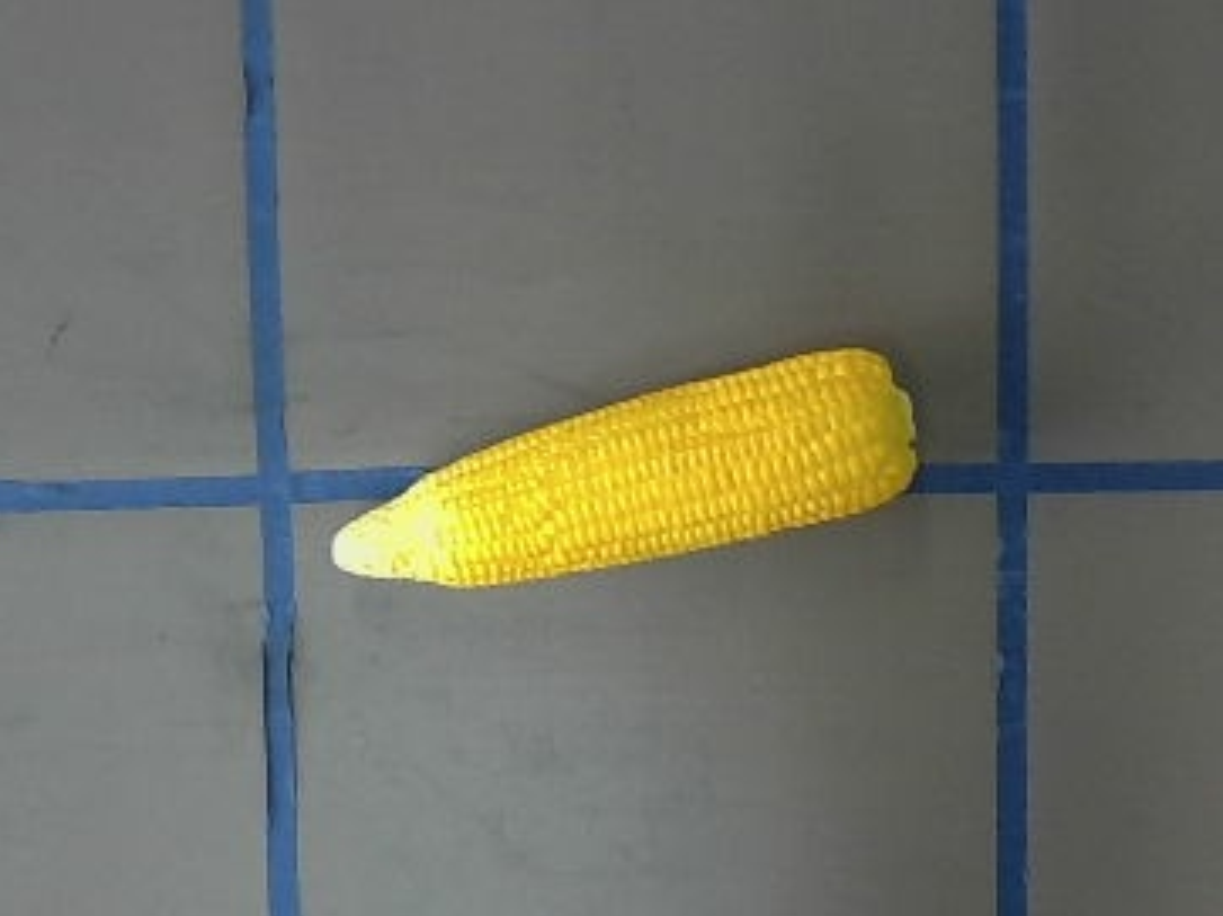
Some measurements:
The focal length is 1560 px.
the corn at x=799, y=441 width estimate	46 millimetres.
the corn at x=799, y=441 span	184 millimetres.
